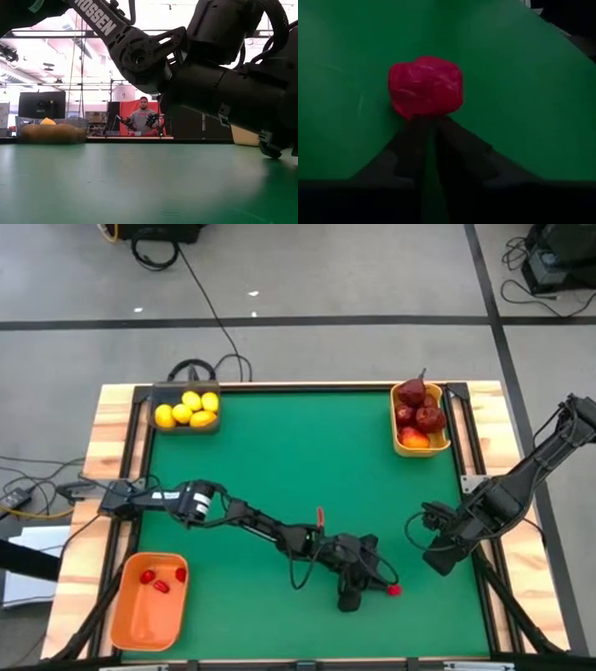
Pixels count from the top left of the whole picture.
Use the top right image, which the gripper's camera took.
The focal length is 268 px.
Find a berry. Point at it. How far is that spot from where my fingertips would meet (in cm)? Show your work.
Where the fingertips would meet: at (433, 128), depth ≈ 11.0 cm
Berry: at (425, 87), depth ≈ 10.1 cm
Ahead = object depth - fingertip depth = 10.1 - 11.0 = -0.9 cm
Right of the fingertips ≈ -0.4 cm
Down from the fingertips ≈ -1.7 cm
Straight-line distance = √(ahead² + right² + down²) = √((-0.9)² + (-0.4)² + (-1.7)²) = 2.0 cm
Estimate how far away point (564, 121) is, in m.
0.143
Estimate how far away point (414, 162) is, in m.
0.066
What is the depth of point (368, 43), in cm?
15.6
